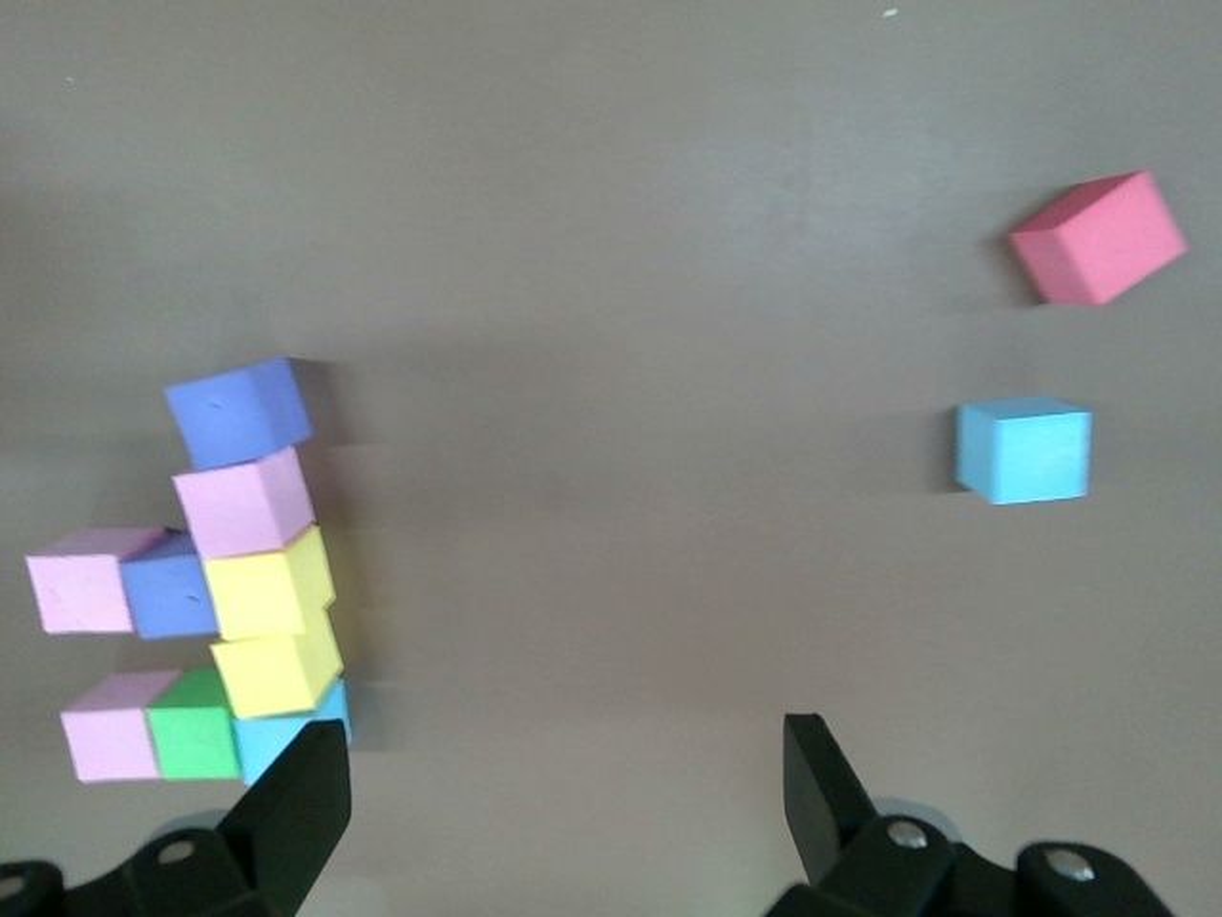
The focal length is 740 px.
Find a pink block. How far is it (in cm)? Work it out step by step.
Position in the image: (1110, 234)
Edge pixels: (1072, 192), (1126, 289)
Size in the image = √((1126 - 1072)² + (289 - 192)²) = 111 px
Physical size ≈ 7.5 cm
Depth = focal length · physical size / size in the image = 740 · 7.5 / 111 = 50.0 cm
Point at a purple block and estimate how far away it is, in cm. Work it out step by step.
Position in the image: (107, 734)
Edge pixels: (121, 674), (126, 779)
Size in the image = √((126 - 121)² + (779 - 674)²) = 105 px
Physical size ≈ 8.3 cm
Depth = focal length · physical size / size in the image = 740 · 8.3 / 105 = 58.5 cm
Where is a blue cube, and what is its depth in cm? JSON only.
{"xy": [1024, 447], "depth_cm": 49.0}
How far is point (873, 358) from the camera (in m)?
0.534
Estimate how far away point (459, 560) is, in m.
0.579
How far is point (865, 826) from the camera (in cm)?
11.2
